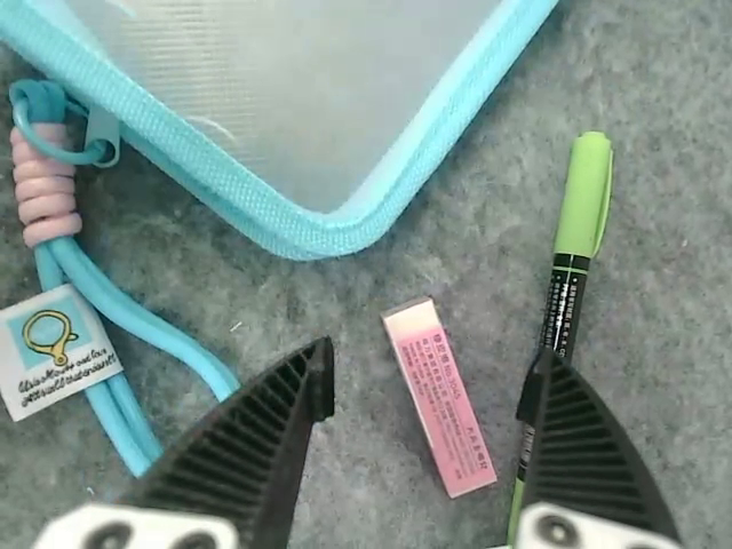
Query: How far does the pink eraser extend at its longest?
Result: 60 mm
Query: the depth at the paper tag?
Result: 148 mm
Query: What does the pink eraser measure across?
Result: 17 mm
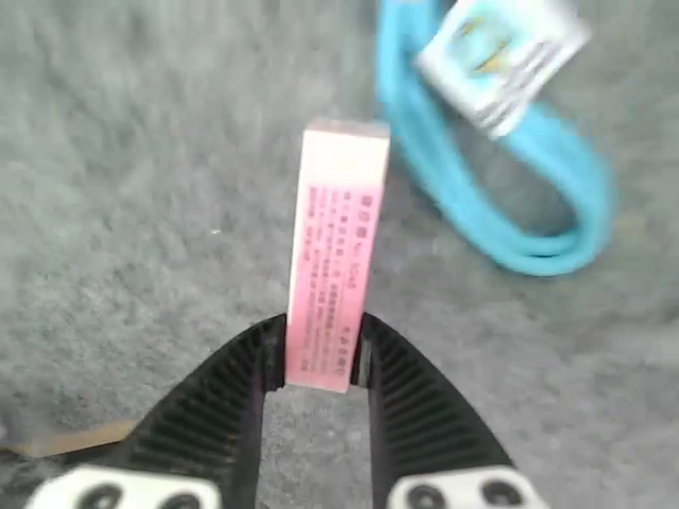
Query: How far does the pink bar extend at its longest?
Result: 69 mm
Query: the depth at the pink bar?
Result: 113 mm
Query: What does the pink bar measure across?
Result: 18 mm
